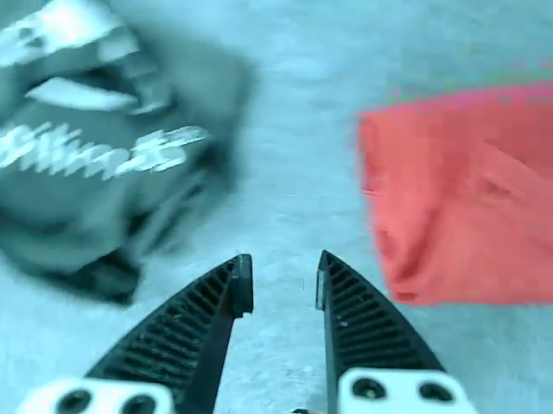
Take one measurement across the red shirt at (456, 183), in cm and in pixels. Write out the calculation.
True size ≈ 12.4 cm
Endpoints: (456, 93), (458, 301)
Size in pixels = √((458 − 456)² + (301 − 93)²) = 208 px
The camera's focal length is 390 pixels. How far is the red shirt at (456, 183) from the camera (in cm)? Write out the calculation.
Distance = focal length × true size ÷ size in pixels = 390 × 12.4 ÷ 208 = 23.2 cm
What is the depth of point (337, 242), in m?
0.251
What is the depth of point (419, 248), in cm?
22.8
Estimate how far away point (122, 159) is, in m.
0.194
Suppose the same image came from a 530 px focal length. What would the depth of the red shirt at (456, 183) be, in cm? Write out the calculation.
Distance = focal length × true size ÷ size in pixels = 530 × 12.4 ÷ 208 = 31.6 cm
